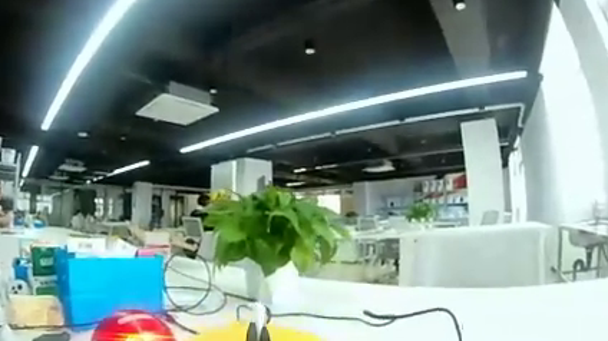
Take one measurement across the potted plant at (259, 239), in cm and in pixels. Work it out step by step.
Actual size ~ 28.5 cm
Opposite edges: (219, 266), (315, 202)
Size in the image = sqrt((315 - 219)**2 + (266 - 202)**2) = 115 px
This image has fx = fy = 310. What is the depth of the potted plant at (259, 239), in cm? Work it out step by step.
Distance from the camera = focal length * actual size / size in the image = 310 * 28.5 / 115 = 76.8 cm
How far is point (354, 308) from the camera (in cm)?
67.8
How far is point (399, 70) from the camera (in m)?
3.255
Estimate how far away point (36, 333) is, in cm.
37.7
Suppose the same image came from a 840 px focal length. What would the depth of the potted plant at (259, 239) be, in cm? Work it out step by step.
Distance from the camera = focal length * actual size / size in the image = 840 * 28.5 / 115 = 208.2 cm
